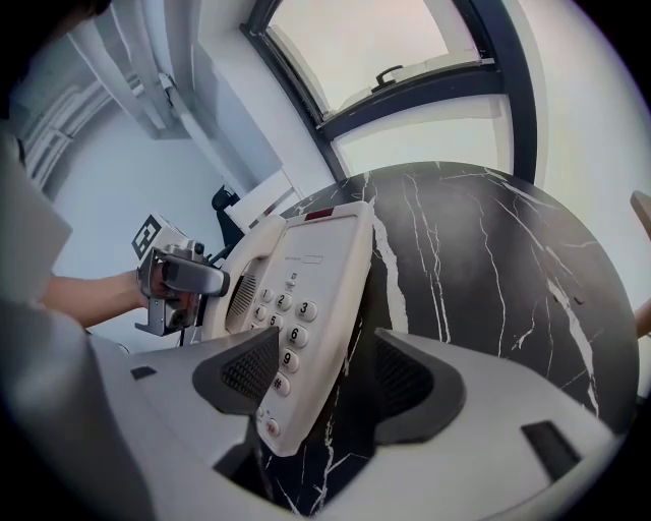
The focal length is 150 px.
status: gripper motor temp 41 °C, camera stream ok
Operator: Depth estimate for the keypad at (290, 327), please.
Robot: 4in
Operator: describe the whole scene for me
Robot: A white push-button phone sits on a rounded black table with white veining, between the gripper's two dark-tipped jaws. On the left, an arm reaches in with a metallic device at the hand, next to the phone's handset. Behind the table there are pale walls and a dark-framed window.
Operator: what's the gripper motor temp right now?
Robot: The gripper motor is at 41 °C.
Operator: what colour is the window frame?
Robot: The window frame is dark, close to black.
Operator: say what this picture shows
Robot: A wrist or gripper camera view of a white corded desk phone on a dark marble-patterned table, with the gripper's jaws in the foreground.
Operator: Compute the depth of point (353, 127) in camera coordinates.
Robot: 24in
